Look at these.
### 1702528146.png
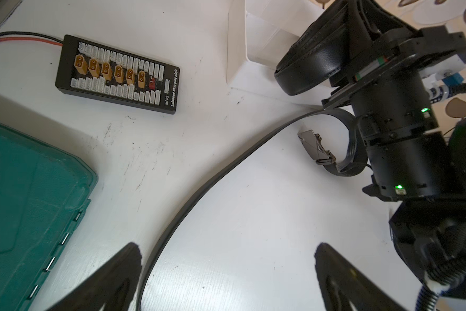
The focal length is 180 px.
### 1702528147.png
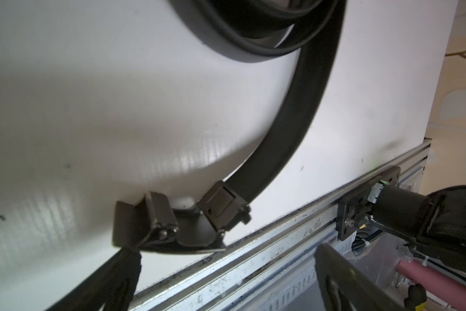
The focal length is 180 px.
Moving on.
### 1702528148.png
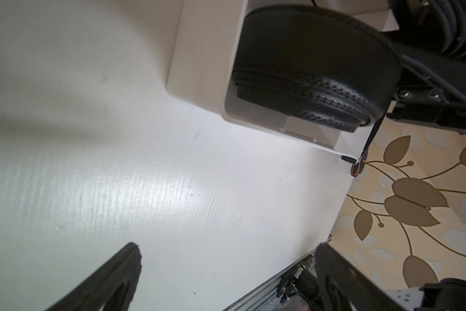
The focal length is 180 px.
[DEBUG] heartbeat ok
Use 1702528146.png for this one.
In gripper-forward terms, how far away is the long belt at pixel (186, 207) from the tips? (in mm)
135

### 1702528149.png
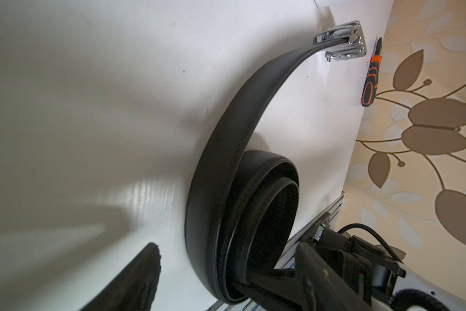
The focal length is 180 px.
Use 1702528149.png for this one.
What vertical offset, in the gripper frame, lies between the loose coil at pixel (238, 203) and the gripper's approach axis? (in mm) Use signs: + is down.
-6

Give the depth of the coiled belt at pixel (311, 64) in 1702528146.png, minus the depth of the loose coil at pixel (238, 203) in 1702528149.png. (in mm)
89

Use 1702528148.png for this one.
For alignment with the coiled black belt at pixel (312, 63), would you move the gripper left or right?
right

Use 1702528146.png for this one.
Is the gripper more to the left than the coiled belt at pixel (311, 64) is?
Yes

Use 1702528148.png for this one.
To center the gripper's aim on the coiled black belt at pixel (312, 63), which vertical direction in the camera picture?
up

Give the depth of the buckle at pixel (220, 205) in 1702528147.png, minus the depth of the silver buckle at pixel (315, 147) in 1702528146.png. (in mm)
-235

